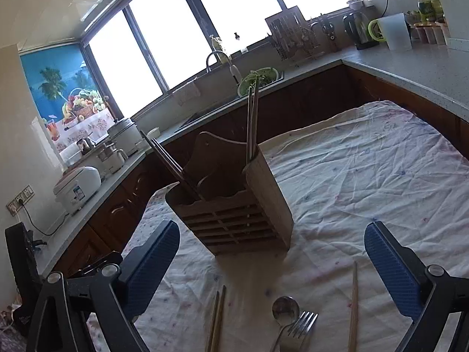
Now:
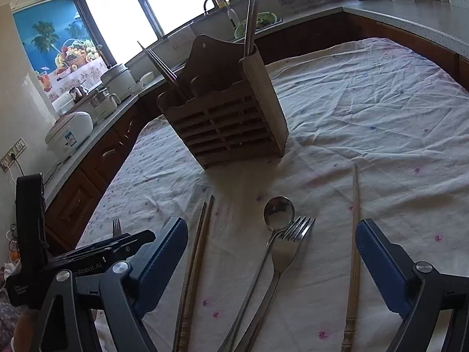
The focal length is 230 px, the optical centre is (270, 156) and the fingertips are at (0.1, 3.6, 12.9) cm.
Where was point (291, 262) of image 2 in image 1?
out of view
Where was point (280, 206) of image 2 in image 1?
[287, 307]
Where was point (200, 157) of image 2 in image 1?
[210, 247]
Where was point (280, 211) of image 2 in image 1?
[287, 312]
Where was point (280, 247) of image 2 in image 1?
[287, 342]
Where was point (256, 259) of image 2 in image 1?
[266, 348]
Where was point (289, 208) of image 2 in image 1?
[294, 307]
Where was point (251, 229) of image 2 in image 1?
[261, 322]
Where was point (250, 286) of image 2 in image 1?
out of view
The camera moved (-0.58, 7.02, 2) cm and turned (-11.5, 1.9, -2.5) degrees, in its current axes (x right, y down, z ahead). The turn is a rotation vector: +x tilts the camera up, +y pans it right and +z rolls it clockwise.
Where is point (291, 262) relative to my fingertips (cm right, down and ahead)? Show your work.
Match in image 1: out of view, so can't triangulate
Depth ≈ 18.2 cm
Right of the camera ≈ 1.8 cm
Down from the camera ≈ 9.1 cm
From the fingertips = (right, down, depth) − fingertips = (1.8, 9.1, 18.2) − (0.1, 3.6, 12.9) = (1.7, 5.5, 5.3) cm
Between the fingers? no
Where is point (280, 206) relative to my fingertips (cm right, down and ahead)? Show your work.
Match in image 1: (287, 307)
Lens distortion: too large to triangulate
Depth ≈ 22.4 cm
Right of the camera = (x − centre x) × depth / focal length = (280 − 270) × 22.4 / 230 = 1.0 cm
Down from the camera = (y − centre y) × depth / focal length = (206 − 156) × 22.4 / 230 = 4.9 cm
From the fingertips = (right, down, depth) − fingertips = (1.0, 4.9, 22.4) − (0.1, 3.6, 12.9) = (0.9, 1.3, 9.5) cm
Between the fingers? no
